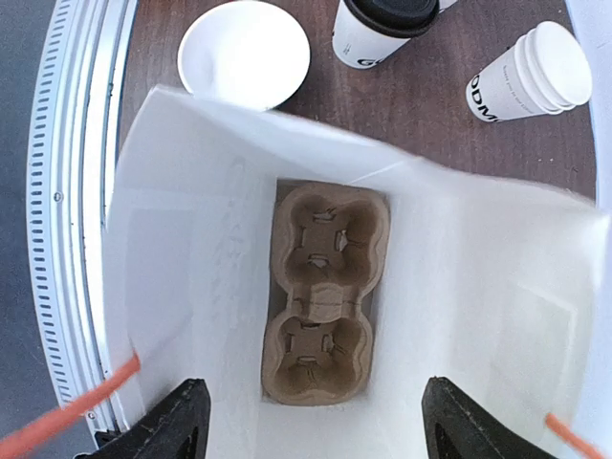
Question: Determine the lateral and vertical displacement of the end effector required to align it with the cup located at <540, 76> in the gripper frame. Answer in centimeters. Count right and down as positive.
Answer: [20.7, -12.3]

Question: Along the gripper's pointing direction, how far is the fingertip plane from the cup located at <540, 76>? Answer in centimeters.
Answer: 19.6

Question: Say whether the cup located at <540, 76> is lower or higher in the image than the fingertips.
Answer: higher

